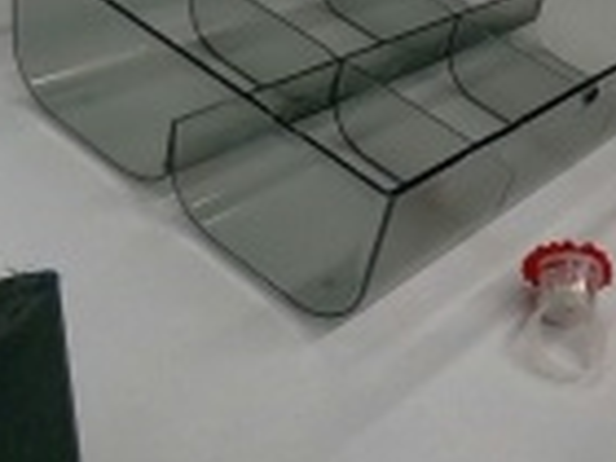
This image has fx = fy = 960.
[request] how far between the spot at pixel 314,125 and the spot at pixel 244,226
Measure in meters.
[reply] Approximately 0.065 m.
[request] Give me the direct distance from the spot at pixel 173,288 to the spot at pixel 217,11. Measure in meters.
[reply] I get 0.104 m.
[request] How much is the distance from the spot at pixel 477,376 to the spot at pixel 451,455? Measure in meters.
[reply] Around 0.026 m.
[request] Quick one: depth of the spot at pixel 173,288? Measure in meters.
[reply] 0.228 m from the camera.
[request] Say the depth of the spot at pixel 424,178. Measure in meters.
[reply] 0.201 m, roughly.
